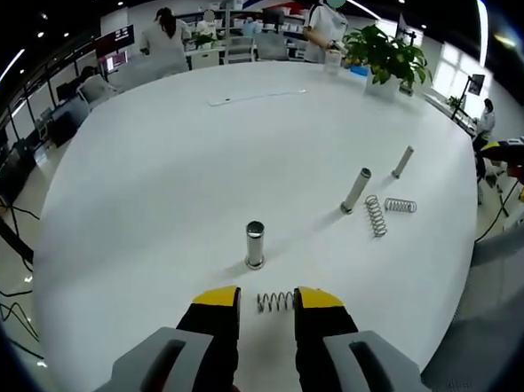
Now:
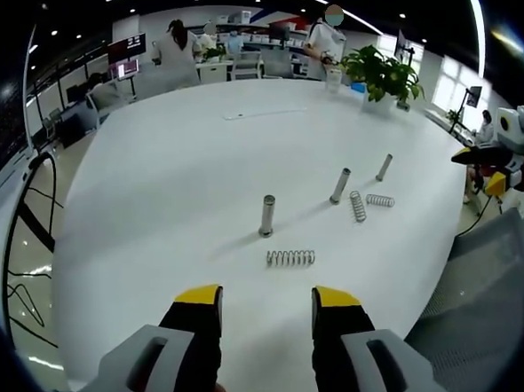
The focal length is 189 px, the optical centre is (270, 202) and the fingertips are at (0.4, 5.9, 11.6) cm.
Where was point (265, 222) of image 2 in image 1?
[254, 251]
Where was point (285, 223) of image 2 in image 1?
[283, 245]
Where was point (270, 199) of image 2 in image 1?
[257, 228]
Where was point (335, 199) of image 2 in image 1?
[347, 208]
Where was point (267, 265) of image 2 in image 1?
[259, 309]
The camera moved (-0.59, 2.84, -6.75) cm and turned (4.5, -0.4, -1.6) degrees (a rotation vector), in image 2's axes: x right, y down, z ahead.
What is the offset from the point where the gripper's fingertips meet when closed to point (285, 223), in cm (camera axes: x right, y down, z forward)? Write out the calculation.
In image 1: (283, 245)
Lens distortion: small
Without the rotation = (283, 245) rotated by (-4.5, 0.4, 1.6) degrees = (283, 261)
Disparity in y = 261 − 223 = 38 px
Pixels from centre = 261 − 202 = 59 px
Depth = (focal length × move down − pixels from centre × move ahead) / disparity = (189 × 2.84 − 59 × (-6.75)) / 38 = (536.76 − (-398.25)) / 38 = 935.01 / 38 = 24.6 cm
Right of the camera = (x − centre x) × depth / focal length = (285 − 270) × 24.6 / 189 = 2.0 cm
Down from the camera = (y − centre y) × depth / focal length = (223 − 202) × 24.6 / 189 = 2.7 cm
Offset = (right, down, depth) − fingertips = (2.0, 2.7, 24.6) − (0.4, 5.9, 11.6) = (1.6, -3.2, 13.0) cm
If I closed now, would that point be between the fingertips? no
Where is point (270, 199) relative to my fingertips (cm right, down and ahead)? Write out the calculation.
In image 1: (257, 228)
Lens distortion: small
Without the rotation = (257, 228) rotated by (-4.5, 0.4, 1.6) degrees = (257, 243)
Disparity in y = 243 − 199 = 44 px
Pixels from centre = 243 − 202 = 41 px
Depth = (focal length × move down − pixels from centre × move ahead) / disparity = (189 × 2.84 − 41 × (-6.75)) / 44 = (536.76 − (-276.75)) / 44 = 813.51 / 44 = 18.5 cm
Right of the camera = (x − centre x) × depth / focal length = (270 − 270) × 18.5 / 189 = 0.0 cm
Down from the camera = (y − centre y) × depth / focal length = (199 − 202) × 18.5 / 189 = -0.3 cm
Offset = (right, down, depth) − fingertips = (0.0, -0.3, 18.5) − (0.4, 5.9, 11.6) = (-0.4, -6.2, 6.9) cm
If I closed now, would that point be between the fingertips? no
